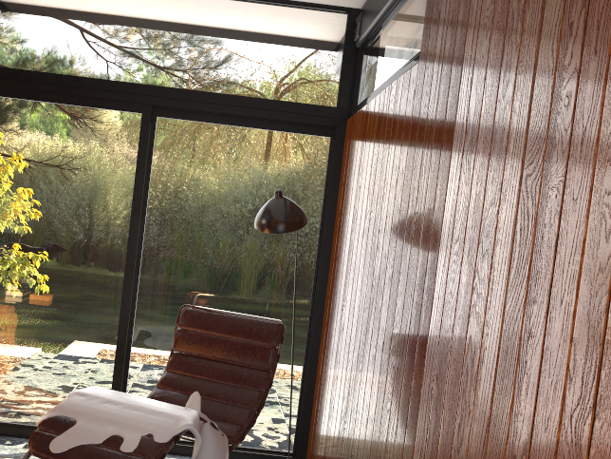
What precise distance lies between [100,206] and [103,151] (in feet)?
1.00

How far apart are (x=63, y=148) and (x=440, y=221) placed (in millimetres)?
2764

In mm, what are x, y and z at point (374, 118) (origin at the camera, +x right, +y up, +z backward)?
(305, 496, -3831)

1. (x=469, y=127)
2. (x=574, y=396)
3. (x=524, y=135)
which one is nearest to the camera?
(x=574, y=396)

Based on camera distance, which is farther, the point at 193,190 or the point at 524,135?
the point at 193,190

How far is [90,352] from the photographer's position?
4.60 m

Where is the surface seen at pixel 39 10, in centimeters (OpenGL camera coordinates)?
(-146, 120, -457)

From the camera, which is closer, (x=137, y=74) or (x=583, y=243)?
(x=583, y=243)

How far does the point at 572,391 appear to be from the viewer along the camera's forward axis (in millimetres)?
1465

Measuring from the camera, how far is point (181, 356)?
13.7 ft

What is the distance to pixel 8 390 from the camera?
4.56 meters

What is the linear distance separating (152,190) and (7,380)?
1336 mm

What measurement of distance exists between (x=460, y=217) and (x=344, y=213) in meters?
2.12

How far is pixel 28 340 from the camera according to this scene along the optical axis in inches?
180

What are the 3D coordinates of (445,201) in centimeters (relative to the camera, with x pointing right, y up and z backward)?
(40, 8, -245)

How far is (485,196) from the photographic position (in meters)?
2.08

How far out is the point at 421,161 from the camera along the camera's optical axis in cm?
280

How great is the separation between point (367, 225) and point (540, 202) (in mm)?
1948

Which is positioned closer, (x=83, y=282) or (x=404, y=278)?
(x=404, y=278)

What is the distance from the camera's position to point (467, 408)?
2009 mm

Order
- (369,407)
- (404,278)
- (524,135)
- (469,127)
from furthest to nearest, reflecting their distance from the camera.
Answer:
(369,407) > (404,278) > (469,127) > (524,135)

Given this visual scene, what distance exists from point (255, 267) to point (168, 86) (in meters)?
1.11

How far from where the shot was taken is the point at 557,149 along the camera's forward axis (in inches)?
65.8
